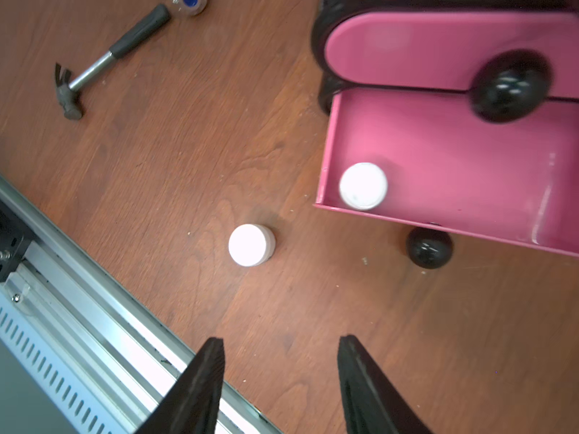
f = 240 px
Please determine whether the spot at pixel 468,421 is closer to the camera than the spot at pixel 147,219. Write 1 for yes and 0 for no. 1
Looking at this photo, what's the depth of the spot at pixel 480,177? About 194 mm.
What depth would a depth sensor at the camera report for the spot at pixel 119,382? About 250 mm.
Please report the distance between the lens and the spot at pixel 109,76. About 285 mm.
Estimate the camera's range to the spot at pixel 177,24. About 272 mm.
